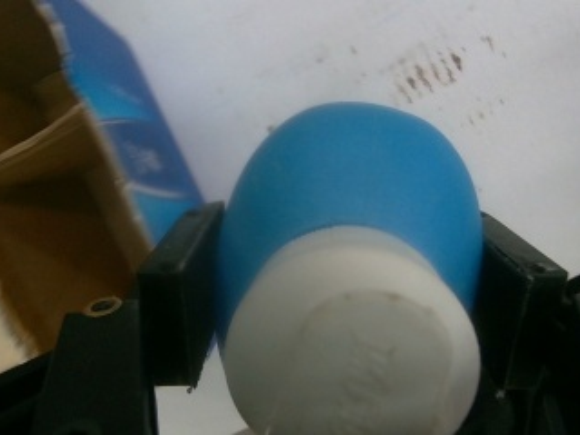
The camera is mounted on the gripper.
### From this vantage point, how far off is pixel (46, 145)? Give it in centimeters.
Maybe 22 centimeters.

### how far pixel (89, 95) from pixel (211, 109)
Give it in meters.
The distance is about 0.16 meters.

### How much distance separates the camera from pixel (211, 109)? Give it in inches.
The depth is 14 inches.

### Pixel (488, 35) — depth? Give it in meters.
Somewhere near 0.35 meters.

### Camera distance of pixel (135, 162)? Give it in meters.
About 0.23 meters.

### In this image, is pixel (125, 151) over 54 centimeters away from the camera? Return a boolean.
False

